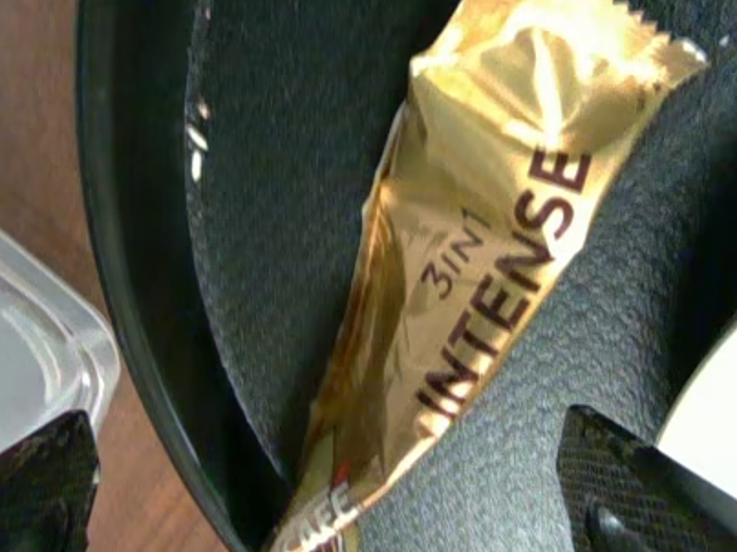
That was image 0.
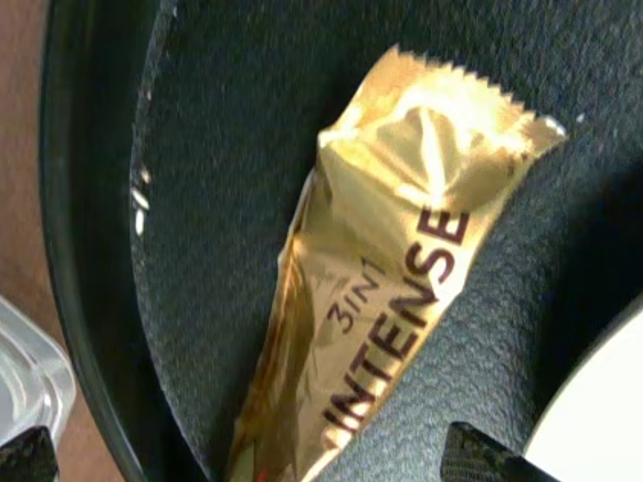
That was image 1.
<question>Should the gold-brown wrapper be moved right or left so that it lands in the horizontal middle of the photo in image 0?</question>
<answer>left</answer>
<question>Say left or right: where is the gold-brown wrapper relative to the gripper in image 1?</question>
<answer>right</answer>
